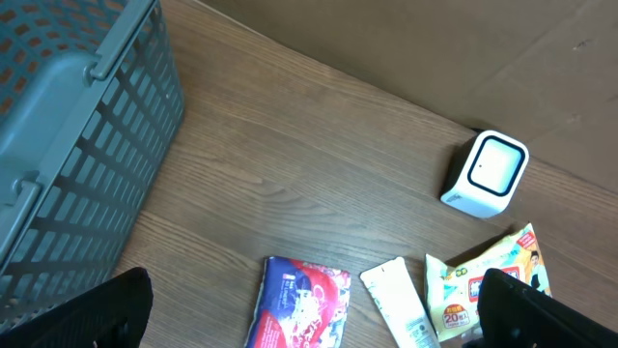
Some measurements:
offset from gripper axis to the grey basket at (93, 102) (centimeters; positive means right and down) ... [-17.4, -1.4]
remaining stroke from the gripper tips to the grey basket (centimeters) ... 17.9
